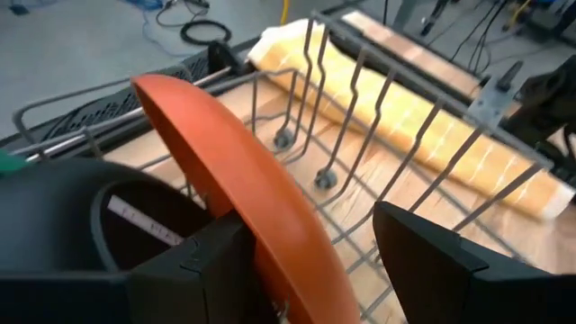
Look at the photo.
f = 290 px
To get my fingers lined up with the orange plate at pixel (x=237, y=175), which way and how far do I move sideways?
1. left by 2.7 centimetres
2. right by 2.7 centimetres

1

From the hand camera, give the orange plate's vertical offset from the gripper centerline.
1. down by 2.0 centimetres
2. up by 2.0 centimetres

2

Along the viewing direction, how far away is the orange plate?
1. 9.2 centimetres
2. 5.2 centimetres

1

